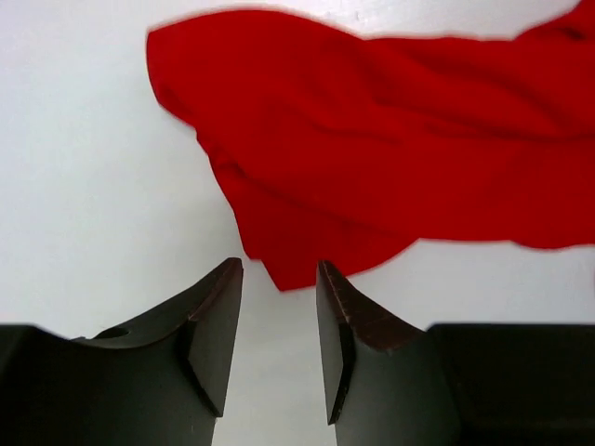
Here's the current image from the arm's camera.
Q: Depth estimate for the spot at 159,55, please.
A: 25.4cm
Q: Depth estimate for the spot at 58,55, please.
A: 25.9cm
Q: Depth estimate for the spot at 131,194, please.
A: 28.7cm
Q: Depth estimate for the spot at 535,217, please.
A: 28.4cm
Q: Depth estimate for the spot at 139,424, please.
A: 6.0cm
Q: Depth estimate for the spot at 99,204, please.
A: 29.0cm
